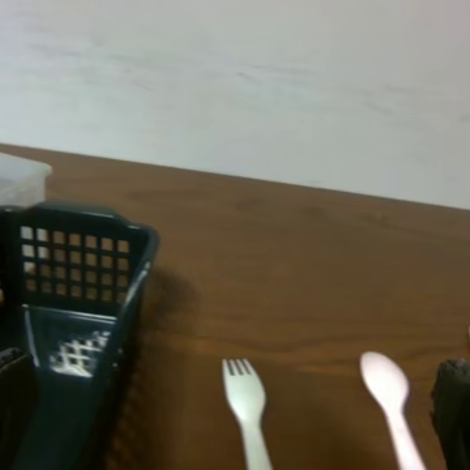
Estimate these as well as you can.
How far to the left or right of where the gripper is pointing is the spoon seen at (384, 377) (centimeters)?
Answer: 11.2 to the right
You're trying to reach the basket seen at (30, 285). Move left or right?
Answer: left
Which way, and how far, should the hand shift sideways to be centered on the fork (centimeters)?
Answer: 0.7 to the right
